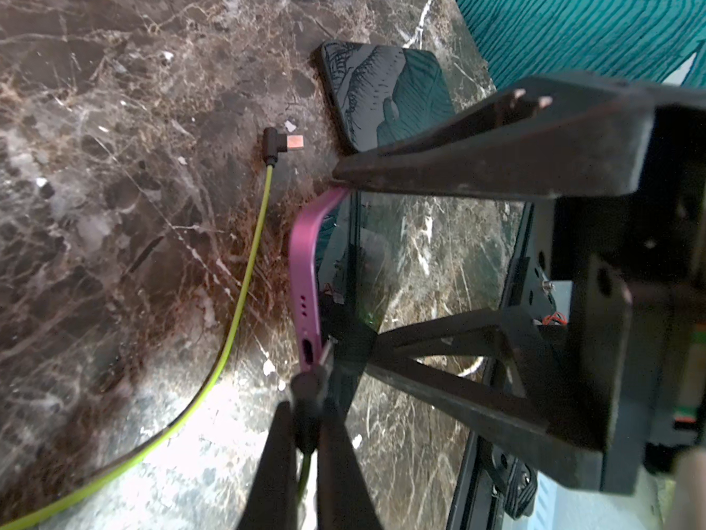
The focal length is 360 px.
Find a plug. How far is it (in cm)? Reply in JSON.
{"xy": [278, 142], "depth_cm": 17.6}
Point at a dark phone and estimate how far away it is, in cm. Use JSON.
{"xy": [387, 91], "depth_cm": 25.3}
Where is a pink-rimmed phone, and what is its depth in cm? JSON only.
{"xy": [317, 209], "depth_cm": 10.0}
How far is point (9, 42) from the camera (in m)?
0.120
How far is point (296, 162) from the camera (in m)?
0.194
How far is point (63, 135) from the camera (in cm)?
12.5
